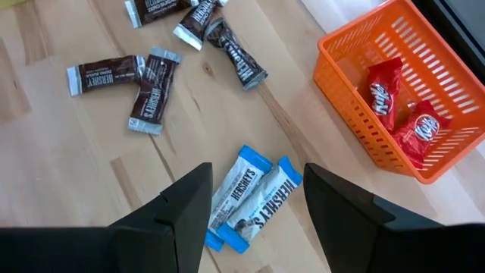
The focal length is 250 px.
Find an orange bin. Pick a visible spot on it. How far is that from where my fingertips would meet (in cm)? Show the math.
Where the fingertips would meet: at (264, 177), depth ≈ 10.9 cm
Orange bin: at (364, 30), depth ≈ 25.0 cm
Forward = object depth - fingertip depth = 25.0 - 10.9 = 14.1 cm
Right of the fingertips ≈ 11.6 cm
Down from the fingertips ≈ -12.6 cm
Distance = sqrt(forward^2 + right^2 + down^2) = sqrt(14.1^2 + 11.6^2 + (-12.6)^2) = 22.2 cm
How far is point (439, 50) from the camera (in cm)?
23.7
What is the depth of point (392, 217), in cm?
6.3
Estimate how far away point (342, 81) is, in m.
0.215
